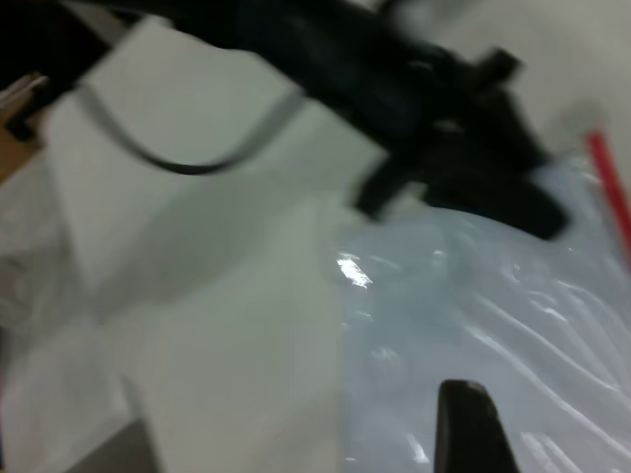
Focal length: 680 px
(1) Which is further off, point <625, 388> or point <268, 131>?
Solution: Point <268, 131>
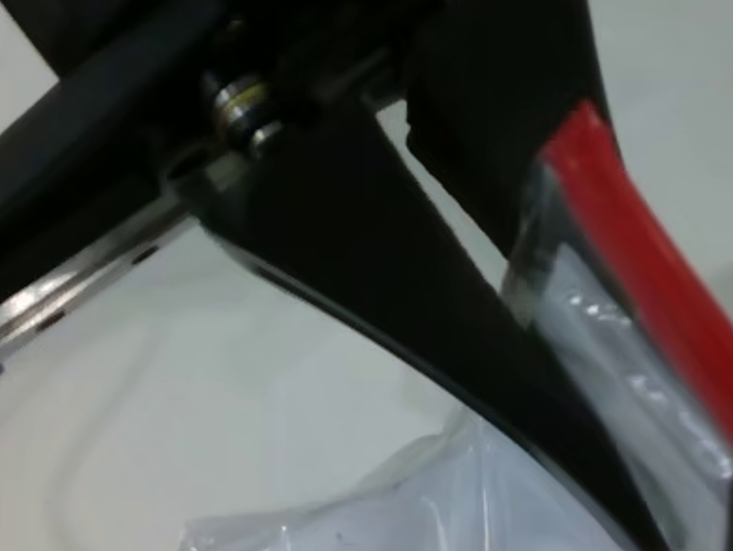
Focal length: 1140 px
(2) Which is further off, point <128, 321> or point <514, 162>?
Solution: Point <128, 321>
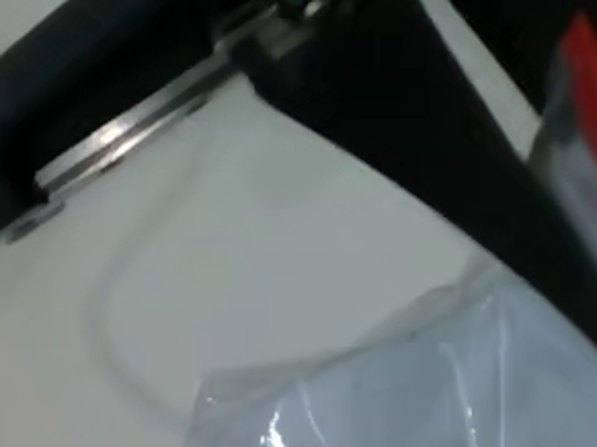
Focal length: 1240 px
(3) Which is further off, point <48, 136> or point <212, 361>?
Solution: Point <212, 361>
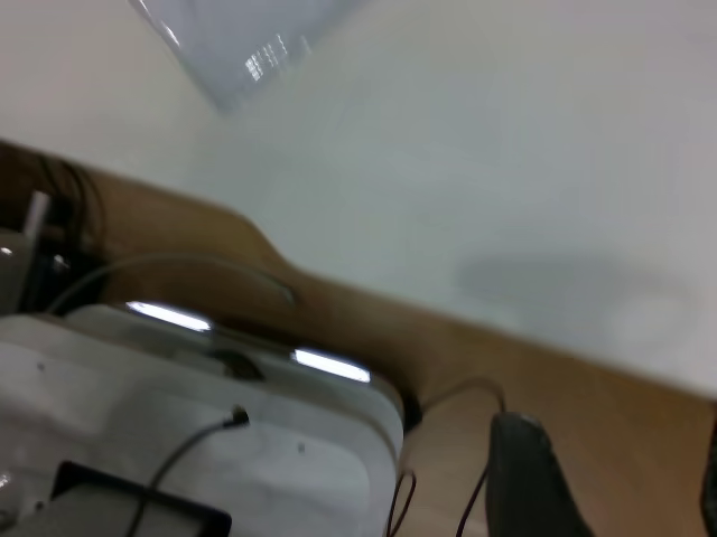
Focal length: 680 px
(4) Which is further off, point <558, 135> or point <502, 471>?
Solution: Point <558, 135>
